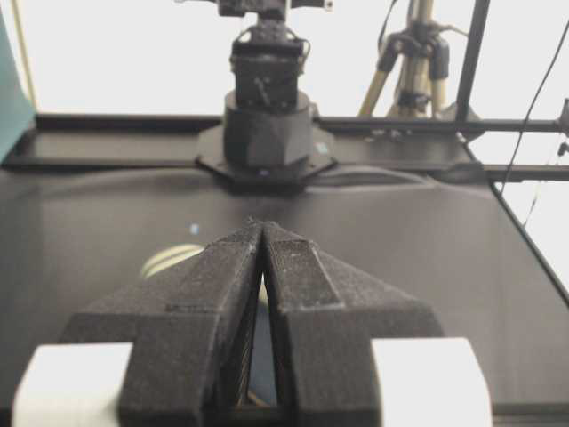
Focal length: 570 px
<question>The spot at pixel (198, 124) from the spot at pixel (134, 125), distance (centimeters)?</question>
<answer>That's roughly 10.5 centimeters.</answer>
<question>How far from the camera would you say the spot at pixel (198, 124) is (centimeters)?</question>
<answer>It's 92.4 centimeters away.</answer>
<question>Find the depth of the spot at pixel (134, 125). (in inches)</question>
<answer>Looks like 36.5 inches.</answer>
